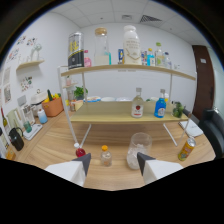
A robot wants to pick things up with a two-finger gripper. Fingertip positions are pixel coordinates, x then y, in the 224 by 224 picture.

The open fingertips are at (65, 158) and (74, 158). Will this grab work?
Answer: No

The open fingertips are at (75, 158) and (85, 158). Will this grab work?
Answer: No

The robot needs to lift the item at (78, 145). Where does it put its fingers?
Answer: [[74, 152], [83, 148]]

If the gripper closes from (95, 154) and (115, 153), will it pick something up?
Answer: Yes

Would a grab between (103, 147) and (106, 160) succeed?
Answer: Yes

